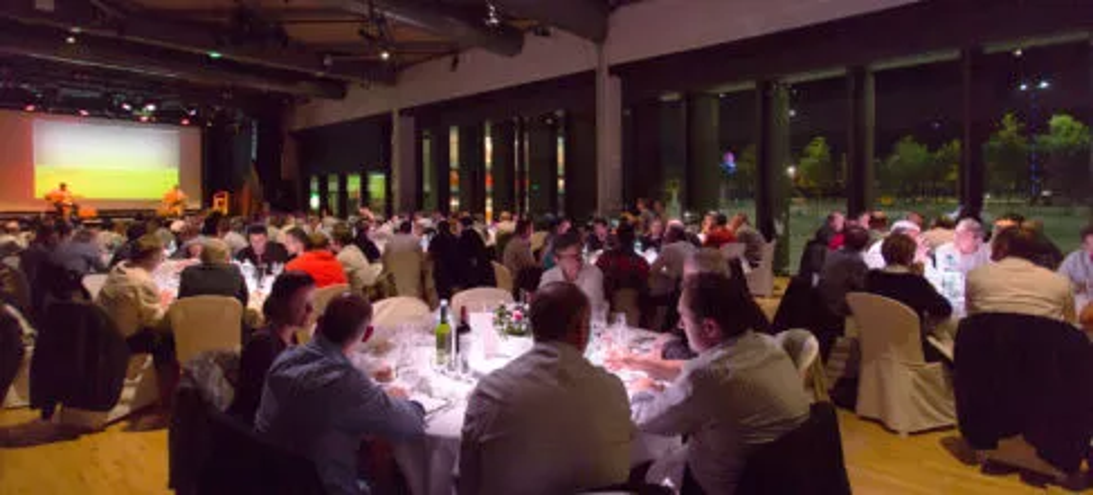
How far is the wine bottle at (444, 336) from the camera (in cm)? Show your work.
Opposite edges: (443, 299), (443, 366)
Physical span ≈ 28.1 cm
Apparent span = 366 - 299 = 67 px
Focal length ≈ 780 px
Distance from the camera = focal length × physical span / apparent span = 780 × 28.1 / 67 = 327.1 cm
